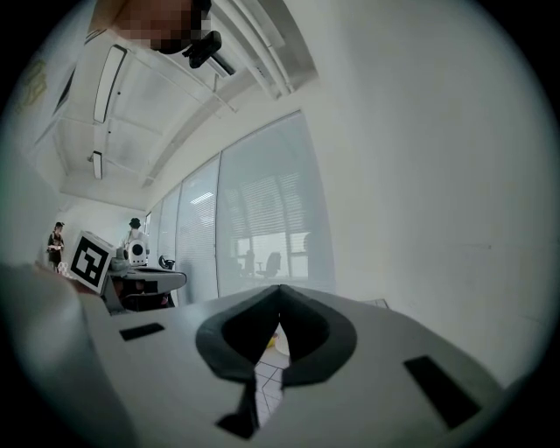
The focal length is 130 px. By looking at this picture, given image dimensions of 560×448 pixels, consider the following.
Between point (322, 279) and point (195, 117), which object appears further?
point (195, 117)

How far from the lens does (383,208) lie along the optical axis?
657mm

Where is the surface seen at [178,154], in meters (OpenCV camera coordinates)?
(-2.299, -1.533, 2.380)

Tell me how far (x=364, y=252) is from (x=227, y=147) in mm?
1732

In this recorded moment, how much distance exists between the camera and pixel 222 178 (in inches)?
53.42

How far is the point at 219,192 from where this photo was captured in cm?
134.8

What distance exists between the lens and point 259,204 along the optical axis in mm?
1072

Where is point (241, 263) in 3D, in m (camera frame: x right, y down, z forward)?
(-0.323, 0.361, 1.074)

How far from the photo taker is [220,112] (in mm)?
1788

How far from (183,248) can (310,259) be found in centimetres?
172.5

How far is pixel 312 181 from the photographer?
893mm

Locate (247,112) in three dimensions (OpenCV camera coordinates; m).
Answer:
(-0.414, -1.427, 1.408)

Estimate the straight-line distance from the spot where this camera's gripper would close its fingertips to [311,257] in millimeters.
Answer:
772

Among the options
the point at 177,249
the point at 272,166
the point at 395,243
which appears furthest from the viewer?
the point at 177,249

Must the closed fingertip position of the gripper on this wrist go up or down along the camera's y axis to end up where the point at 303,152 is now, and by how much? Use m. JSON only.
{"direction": "up", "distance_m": 0.595}

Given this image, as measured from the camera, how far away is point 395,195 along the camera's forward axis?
631 mm

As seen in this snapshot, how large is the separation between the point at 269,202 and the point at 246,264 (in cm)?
54.5

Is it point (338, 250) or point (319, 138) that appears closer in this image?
point (338, 250)

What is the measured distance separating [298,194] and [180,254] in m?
1.825

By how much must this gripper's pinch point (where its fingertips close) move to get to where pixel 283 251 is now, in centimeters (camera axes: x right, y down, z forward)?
(3.6, 16.0, 81.3)

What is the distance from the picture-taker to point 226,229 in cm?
121.1

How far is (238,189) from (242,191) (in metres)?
0.067

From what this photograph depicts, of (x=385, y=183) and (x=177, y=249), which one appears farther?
(x=177, y=249)

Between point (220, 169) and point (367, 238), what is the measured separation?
5.137 ft

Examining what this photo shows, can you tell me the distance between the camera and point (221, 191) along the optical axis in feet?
4.361

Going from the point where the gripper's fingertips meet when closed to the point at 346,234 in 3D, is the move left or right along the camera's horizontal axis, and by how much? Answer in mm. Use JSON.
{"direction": "right", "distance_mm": 411}

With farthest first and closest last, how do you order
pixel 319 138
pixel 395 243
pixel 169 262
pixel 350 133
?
pixel 169 262 > pixel 319 138 > pixel 350 133 > pixel 395 243
